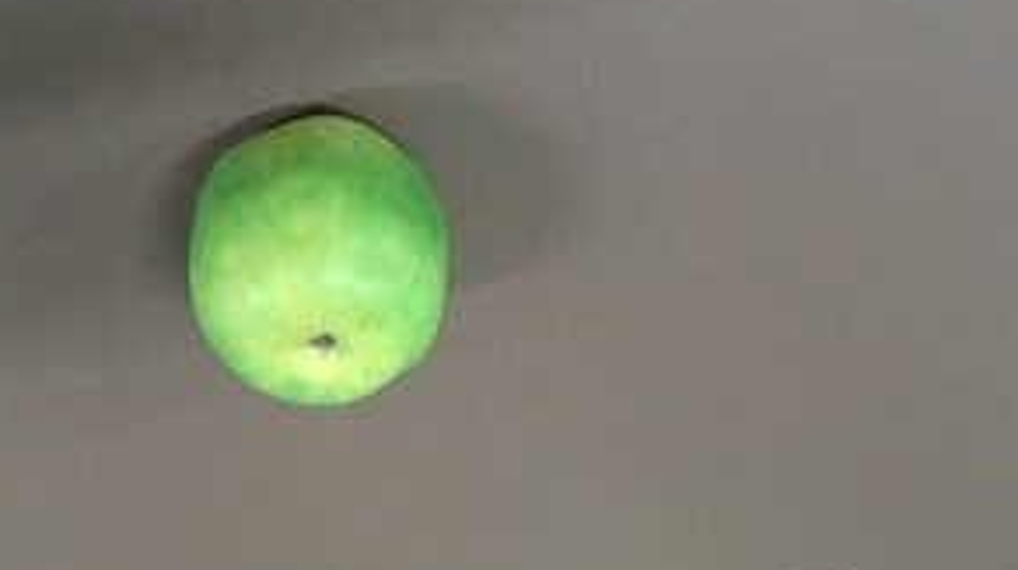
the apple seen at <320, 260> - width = 7.8 cm.
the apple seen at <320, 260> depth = 37.7 cm.
